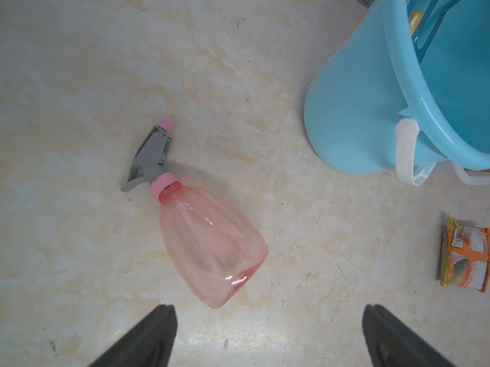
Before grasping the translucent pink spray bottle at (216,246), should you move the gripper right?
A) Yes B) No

B

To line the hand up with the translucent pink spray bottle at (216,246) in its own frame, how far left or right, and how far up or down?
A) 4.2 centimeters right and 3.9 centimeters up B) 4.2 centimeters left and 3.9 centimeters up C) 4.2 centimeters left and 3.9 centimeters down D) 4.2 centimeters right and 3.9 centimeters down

C

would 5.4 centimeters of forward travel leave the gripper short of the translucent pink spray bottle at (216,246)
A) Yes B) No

A

